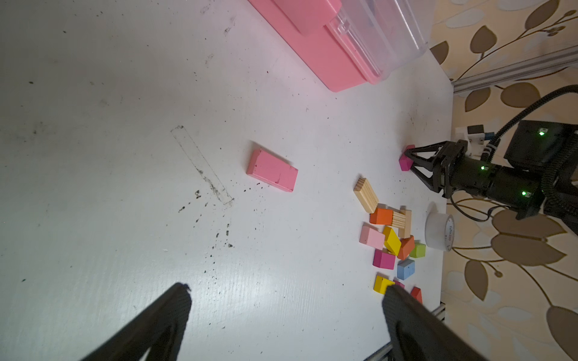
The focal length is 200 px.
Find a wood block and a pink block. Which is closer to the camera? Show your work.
Wood block: pixel (364, 192), depth ≈ 34.9 cm
Pink block: pixel (268, 168), depth ≈ 22.6 cm
Compare the depths: 22.6 < 34.9
Answer: pink block
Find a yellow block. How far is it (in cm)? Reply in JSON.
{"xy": [392, 241], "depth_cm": 41.3}
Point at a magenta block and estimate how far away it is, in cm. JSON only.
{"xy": [384, 260], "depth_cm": 39.2}
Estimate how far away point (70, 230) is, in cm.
14.4
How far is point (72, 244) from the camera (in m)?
0.144
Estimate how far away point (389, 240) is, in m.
0.405
